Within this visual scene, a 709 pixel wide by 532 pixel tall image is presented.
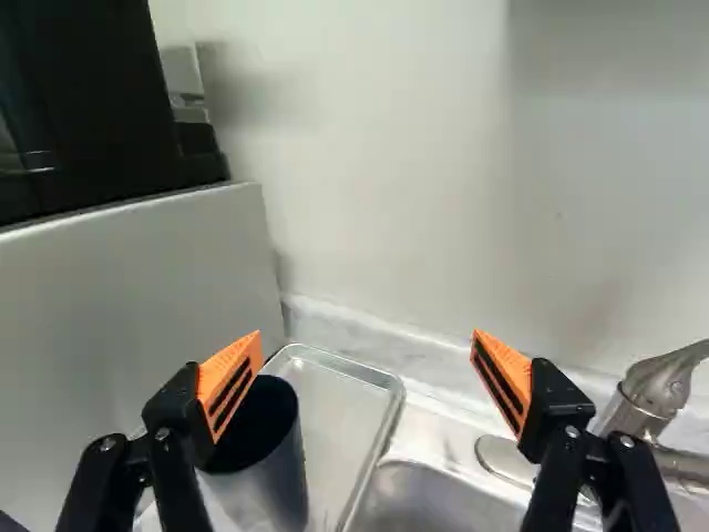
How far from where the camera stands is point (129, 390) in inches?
10.43

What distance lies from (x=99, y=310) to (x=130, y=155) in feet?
0.493

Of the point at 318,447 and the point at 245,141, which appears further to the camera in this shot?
the point at 245,141

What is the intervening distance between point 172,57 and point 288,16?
0.495 feet

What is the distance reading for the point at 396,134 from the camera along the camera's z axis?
1.111ft

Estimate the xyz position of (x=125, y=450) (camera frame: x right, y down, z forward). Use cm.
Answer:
(-9.3, 6.8, 10.1)

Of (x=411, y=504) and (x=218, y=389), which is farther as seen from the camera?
(x=411, y=504)

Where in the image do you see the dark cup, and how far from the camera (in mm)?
(267, 478), 202 mm

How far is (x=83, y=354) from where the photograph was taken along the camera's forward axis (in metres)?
0.225

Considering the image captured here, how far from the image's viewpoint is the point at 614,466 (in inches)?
3.74

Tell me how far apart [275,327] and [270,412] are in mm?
214

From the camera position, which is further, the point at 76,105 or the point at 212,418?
the point at 76,105

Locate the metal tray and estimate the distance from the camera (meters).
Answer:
(381, 388), 0.442 meters

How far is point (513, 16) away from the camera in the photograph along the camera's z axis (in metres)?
0.250

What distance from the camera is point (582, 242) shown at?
1.007 ft

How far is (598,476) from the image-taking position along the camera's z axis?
10.2 centimetres

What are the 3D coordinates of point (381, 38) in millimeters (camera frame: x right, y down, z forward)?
(21, -274, 300)

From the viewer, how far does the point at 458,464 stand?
345 millimetres

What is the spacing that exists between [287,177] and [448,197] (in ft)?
0.837
